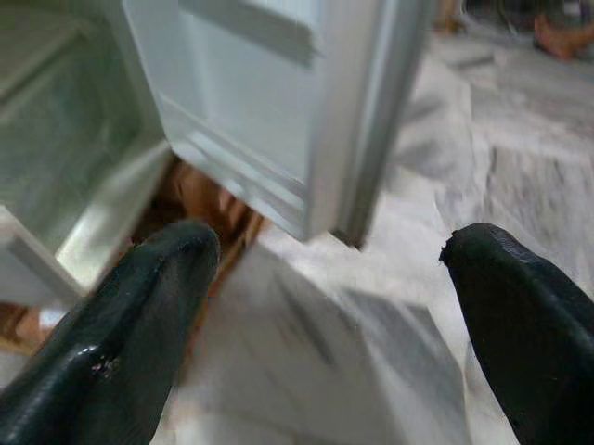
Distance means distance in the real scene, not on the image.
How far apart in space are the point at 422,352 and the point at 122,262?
845mm

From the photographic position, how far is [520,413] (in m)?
0.074

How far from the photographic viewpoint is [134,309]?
0.062m

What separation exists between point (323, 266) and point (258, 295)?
0.559 feet

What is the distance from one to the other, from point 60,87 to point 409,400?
0.831 metres

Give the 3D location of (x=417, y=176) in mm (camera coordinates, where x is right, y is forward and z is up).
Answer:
(353, 1104, 121)

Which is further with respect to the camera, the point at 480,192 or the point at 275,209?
the point at 480,192

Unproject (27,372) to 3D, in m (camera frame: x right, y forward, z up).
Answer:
(-0.039, 0.054, -0.022)

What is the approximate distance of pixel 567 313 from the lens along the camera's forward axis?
6.3cm

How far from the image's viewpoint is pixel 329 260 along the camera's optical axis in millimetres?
923

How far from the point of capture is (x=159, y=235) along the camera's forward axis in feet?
0.262

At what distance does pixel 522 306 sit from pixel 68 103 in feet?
2.234

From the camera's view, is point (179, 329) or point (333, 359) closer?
point (179, 329)

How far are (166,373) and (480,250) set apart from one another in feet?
0.240

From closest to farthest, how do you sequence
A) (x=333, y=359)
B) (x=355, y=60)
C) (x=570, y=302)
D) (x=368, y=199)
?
(x=570, y=302)
(x=355, y=60)
(x=368, y=199)
(x=333, y=359)

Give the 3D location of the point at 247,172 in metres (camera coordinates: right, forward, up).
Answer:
(-0.079, 0.596, 0.071)

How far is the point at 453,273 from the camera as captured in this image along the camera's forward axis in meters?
0.099

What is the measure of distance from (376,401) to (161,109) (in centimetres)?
69.5

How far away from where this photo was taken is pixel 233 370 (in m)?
0.771

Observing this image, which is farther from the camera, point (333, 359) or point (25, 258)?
point (333, 359)

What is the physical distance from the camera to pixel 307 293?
0.870 m

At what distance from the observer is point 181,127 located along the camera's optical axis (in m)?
0.673

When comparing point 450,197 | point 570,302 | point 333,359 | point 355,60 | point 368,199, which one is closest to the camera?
point 570,302
